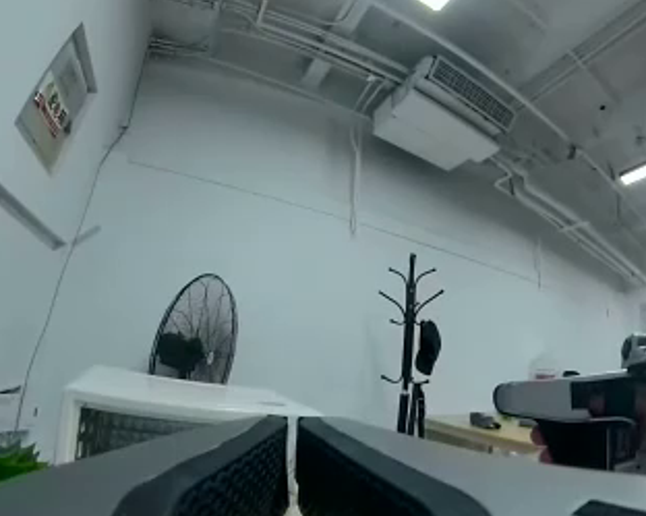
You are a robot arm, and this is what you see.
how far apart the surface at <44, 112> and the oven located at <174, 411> 4.5 feet
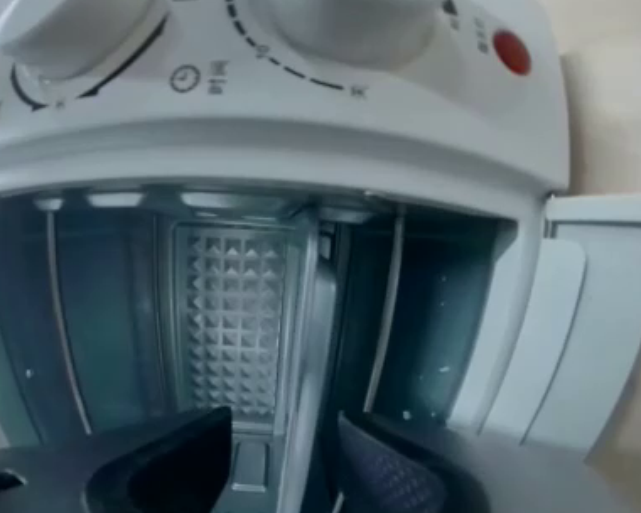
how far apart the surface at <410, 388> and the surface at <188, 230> 0.9 feet
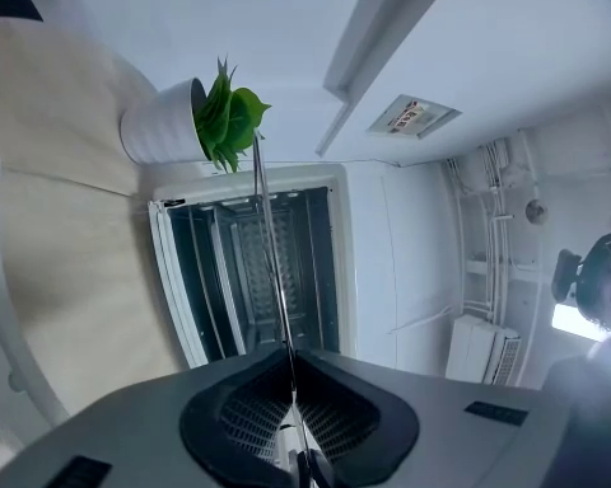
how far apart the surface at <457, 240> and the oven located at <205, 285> 8.7 feet
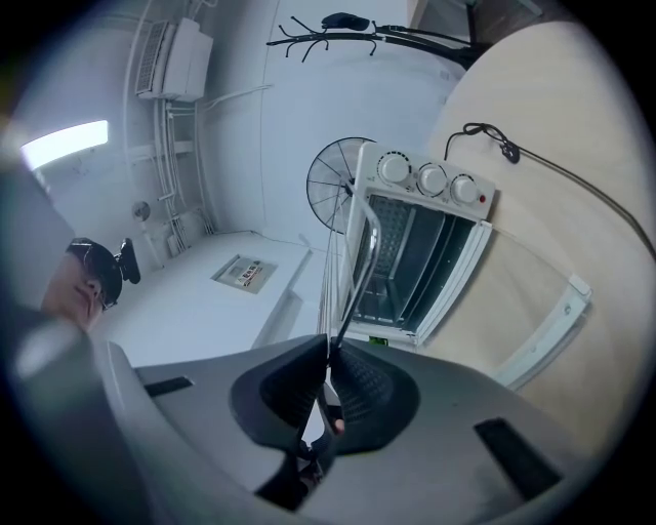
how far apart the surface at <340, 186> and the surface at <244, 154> 4.2 feet
